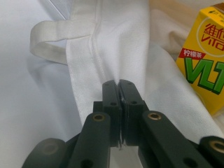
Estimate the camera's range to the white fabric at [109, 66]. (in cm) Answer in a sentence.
The white fabric at [109, 66] lies at roughly 14.3 cm from the camera.
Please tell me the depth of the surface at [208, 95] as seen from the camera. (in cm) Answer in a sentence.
From where the picture was taken, the surface at [208, 95] is about 15.8 cm away.
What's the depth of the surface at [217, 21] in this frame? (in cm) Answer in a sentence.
The estimated depth of the surface at [217, 21] from the camera is 13.3 cm.
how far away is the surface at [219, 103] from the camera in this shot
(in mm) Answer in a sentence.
Looking through the camera, the surface at [219, 103] is about 149 mm away.
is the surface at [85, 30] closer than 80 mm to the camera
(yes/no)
No.
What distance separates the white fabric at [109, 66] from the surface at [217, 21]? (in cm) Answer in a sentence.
Between the white fabric at [109, 66] and the surface at [217, 21], the distance is 9.9 cm.
